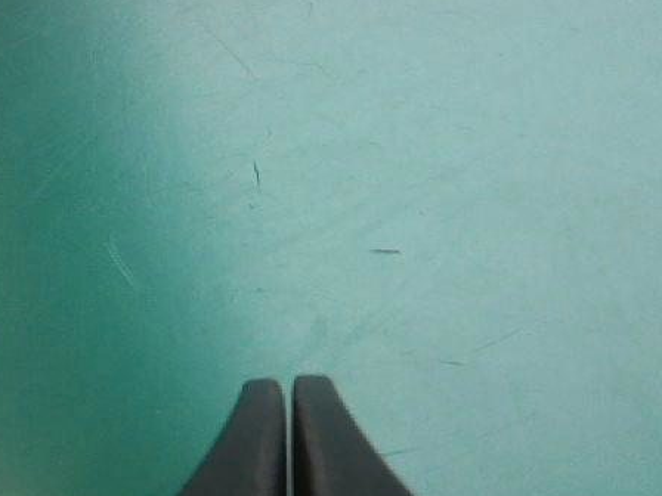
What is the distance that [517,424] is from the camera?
0.222m

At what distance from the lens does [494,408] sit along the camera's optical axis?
8.77 inches

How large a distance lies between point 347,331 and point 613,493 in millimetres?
88

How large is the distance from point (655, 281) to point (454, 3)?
0.384 ft

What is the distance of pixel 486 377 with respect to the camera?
0.225m

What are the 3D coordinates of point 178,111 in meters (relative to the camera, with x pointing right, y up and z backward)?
(-0.053, 0.048, -0.250)

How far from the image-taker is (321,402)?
4.16 inches

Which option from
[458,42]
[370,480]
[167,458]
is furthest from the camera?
[458,42]

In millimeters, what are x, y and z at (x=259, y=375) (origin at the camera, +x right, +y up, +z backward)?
(-22, -39, -223)

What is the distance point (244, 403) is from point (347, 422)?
0.015 metres

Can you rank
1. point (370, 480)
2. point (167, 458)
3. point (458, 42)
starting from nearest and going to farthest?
point (370, 480) → point (167, 458) → point (458, 42)

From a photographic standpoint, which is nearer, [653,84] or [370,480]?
[370,480]

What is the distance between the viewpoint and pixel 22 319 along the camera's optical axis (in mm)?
225

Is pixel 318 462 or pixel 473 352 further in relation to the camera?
pixel 473 352

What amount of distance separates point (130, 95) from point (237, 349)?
3.86 inches

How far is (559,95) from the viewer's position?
25.6 centimetres

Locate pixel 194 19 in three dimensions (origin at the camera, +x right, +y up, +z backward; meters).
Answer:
(-0.050, 0.083, -0.262)

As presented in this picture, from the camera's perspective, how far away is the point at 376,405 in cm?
22.2

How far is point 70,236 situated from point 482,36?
15.8cm

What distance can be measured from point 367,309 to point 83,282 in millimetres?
91

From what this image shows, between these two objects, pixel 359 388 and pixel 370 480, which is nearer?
pixel 370 480

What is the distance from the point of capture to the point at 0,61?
0.255 meters

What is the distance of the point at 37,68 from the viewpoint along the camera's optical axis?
254 mm
